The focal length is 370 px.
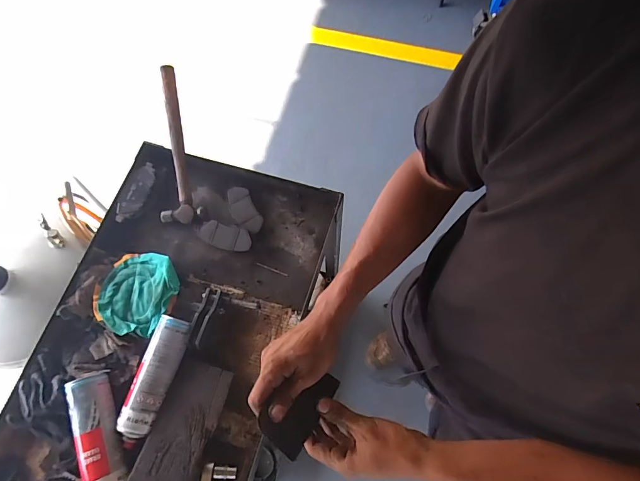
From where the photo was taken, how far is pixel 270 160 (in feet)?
6.096

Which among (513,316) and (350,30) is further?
(350,30)

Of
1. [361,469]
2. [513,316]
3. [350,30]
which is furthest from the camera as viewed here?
[350,30]

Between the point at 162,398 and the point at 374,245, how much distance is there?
1.502ft

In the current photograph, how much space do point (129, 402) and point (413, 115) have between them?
83.72 inches

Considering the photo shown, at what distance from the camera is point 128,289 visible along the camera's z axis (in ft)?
2.340

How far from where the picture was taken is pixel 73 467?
2.005 feet

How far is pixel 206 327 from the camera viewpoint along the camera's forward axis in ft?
2.242

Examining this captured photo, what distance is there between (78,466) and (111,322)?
236mm

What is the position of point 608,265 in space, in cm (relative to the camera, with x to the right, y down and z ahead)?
(16.5, 1.4, 21.2)

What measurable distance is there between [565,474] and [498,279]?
24.0 cm

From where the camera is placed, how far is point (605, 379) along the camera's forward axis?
10.19 inches

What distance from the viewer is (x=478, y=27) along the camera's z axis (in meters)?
1.970

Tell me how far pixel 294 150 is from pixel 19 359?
149.4cm

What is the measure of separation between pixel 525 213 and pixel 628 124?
0.252 feet

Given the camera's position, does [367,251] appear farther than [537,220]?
Yes

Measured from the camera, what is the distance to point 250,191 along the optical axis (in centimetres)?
78.2

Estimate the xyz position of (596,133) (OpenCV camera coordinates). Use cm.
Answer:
(15.0, -5.8, 20.0)

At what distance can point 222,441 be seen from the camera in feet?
2.109

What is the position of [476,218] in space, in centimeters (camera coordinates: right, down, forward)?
(13.0, -1.9, 30.7)

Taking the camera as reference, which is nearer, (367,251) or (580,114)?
(580,114)

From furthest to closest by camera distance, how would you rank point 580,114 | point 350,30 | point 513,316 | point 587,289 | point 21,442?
point 350,30
point 21,442
point 513,316
point 587,289
point 580,114

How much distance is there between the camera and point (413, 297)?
22.66 inches
